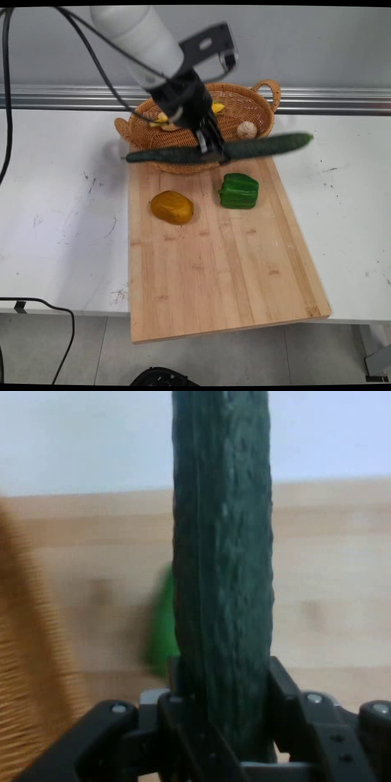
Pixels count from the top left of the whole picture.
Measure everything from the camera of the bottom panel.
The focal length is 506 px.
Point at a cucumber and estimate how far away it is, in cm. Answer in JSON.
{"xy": [223, 567], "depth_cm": 14.0}
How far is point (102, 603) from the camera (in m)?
0.369
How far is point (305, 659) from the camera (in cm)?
35.5
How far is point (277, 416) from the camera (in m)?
0.393
